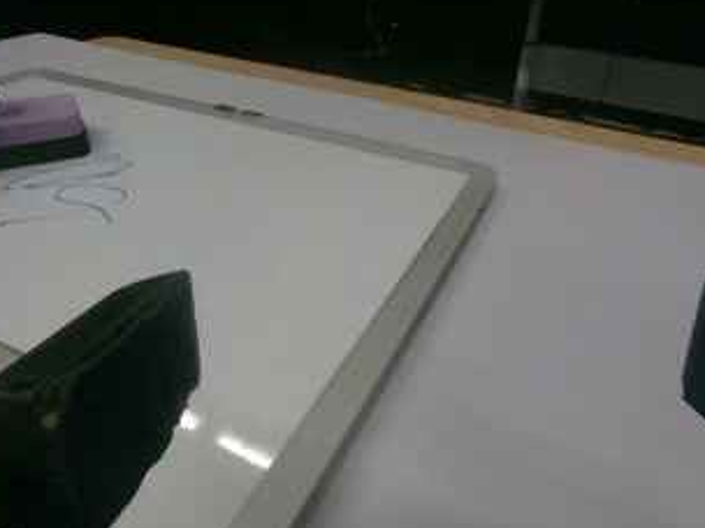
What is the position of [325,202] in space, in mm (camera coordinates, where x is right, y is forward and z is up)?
(-15, 301, 36)

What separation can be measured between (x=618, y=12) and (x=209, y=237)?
5.389 ft

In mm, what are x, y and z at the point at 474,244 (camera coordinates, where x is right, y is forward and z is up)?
(67, 274, 11)

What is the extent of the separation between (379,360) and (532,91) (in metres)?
1.714

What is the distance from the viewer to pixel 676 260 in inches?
10.34

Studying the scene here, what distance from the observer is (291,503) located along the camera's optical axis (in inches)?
6.20

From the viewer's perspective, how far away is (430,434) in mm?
180

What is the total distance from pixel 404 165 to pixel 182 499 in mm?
241

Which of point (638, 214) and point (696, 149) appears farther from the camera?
point (696, 149)

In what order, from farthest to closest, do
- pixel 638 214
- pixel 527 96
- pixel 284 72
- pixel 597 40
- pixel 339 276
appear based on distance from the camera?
1. pixel 527 96
2. pixel 597 40
3. pixel 284 72
4. pixel 638 214
5. pixel 339 276

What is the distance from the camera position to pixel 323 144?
363 mm

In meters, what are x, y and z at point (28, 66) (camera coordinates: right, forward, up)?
(-0.325, 0.530, 0.200)

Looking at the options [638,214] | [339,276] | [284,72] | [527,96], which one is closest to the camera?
[339,276]

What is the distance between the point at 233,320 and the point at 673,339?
7.73 inches

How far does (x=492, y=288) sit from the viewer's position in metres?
0.244

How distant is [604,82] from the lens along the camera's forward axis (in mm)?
1541

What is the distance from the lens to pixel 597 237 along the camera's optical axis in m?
0.280

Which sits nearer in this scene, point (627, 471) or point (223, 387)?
point (627, 471)

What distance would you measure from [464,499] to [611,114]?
5.704ft

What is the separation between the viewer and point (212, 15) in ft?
4.917

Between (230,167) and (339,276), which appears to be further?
(230,167)

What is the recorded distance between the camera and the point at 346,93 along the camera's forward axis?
1.696ft

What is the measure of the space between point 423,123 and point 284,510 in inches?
13.10
